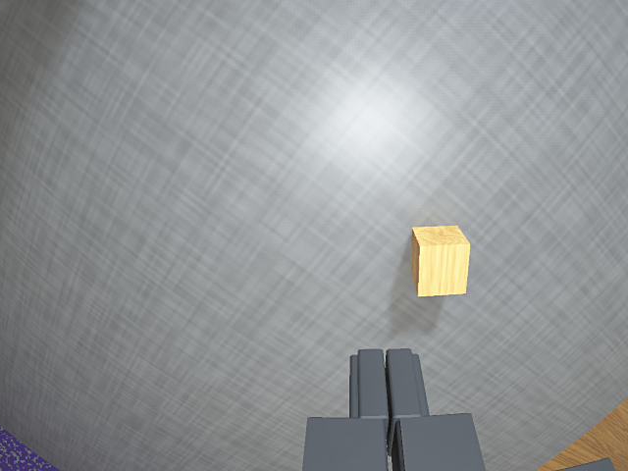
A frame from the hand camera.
1. Range to the block at column 440, row 260, in millimetres?
about 224 mm
2. At what distance from the camera does the surface at column 61, row 442 appear, in millimetres?
about 398 mm
3. I need to know: is the surface at column 242, row 436 nearer the camera than the surface at column 448, row 28 is? Yes or no?
no
4. Can you measure the surface at column 448, row 28 to the surface at column 123, row 233, in millimetres?
about 261 mm
5. Looking at this photo, is the surface at column 93, row 186 farther from the camera than the surface at column 231, row 448? Yes or no?
no
